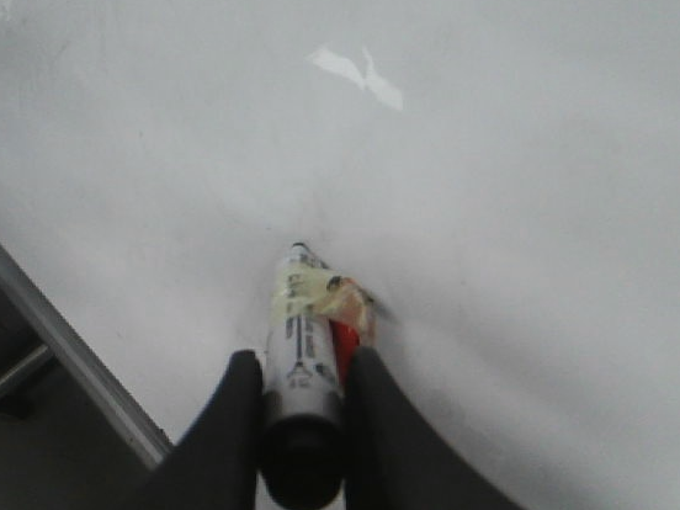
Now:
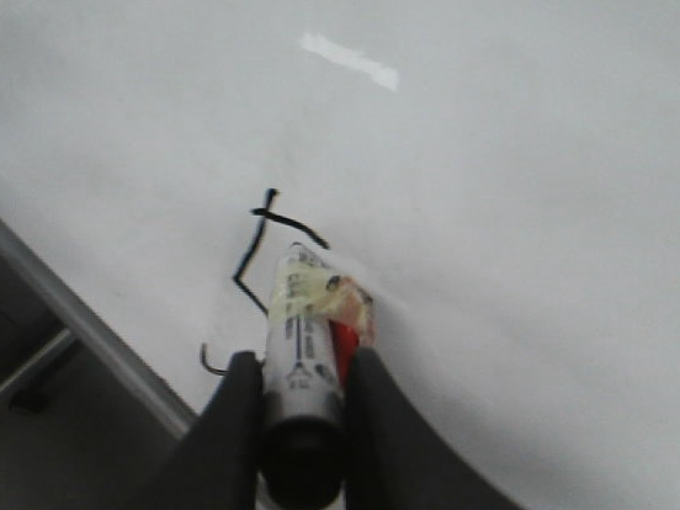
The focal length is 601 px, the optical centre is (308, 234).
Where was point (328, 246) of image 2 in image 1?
hidden
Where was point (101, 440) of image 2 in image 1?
[85, 452]
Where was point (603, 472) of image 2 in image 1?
out of view
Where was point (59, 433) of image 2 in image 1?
[43, 442]
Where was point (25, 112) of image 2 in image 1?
[30, 117]
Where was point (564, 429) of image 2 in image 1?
out of view
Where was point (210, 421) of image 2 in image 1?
on the gripper
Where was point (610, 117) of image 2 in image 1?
out of view
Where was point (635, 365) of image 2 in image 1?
out of view
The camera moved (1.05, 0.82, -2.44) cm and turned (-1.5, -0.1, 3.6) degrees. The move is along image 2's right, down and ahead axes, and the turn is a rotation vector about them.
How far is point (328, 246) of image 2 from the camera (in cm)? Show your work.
In image 1: hidden, so can't triangulate
Depth by eye ≈ 23.2 cm
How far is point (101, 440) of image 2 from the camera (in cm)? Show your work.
In image 1: (85, 452)
Lens distortion: small
Without the rotation = (85, 452) rotated by (1.5, 0.1, -3.6) degrees = (102, 448)
Shift in y = 448 - 440 = 8 px, too small to triangulate
Depth by eye ≈ 129.0 cm
